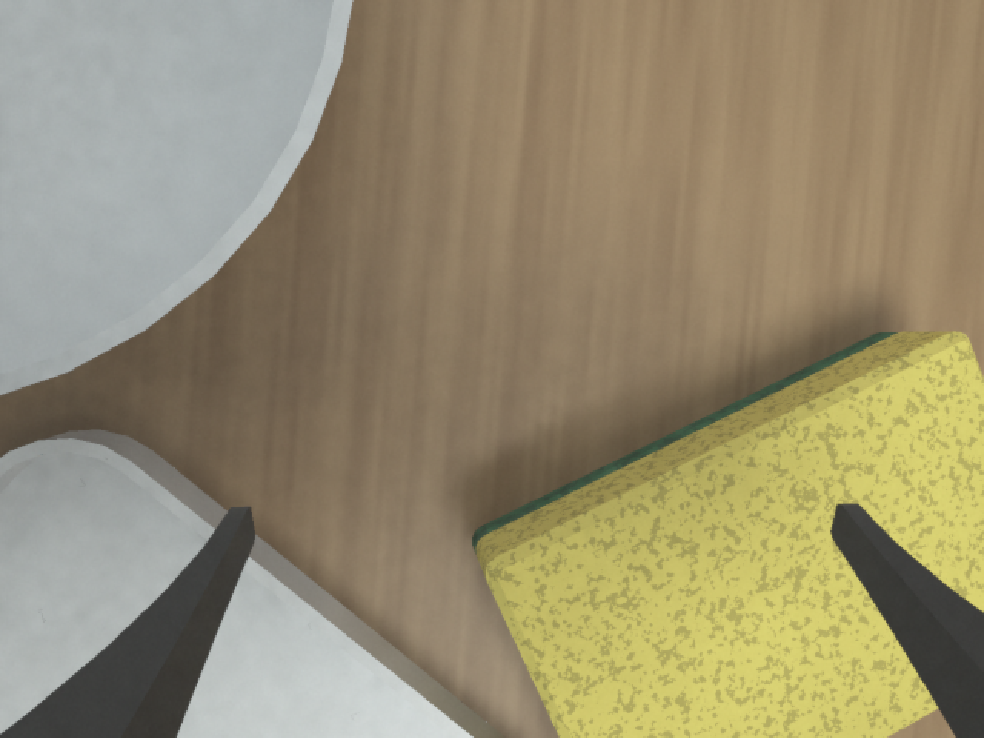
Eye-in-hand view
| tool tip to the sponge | 1.9in |
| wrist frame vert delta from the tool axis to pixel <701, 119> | 2.1in up |
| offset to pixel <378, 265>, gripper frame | 1.2in left, 1.1in up and 2.0in forward |
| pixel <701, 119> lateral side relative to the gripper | right |
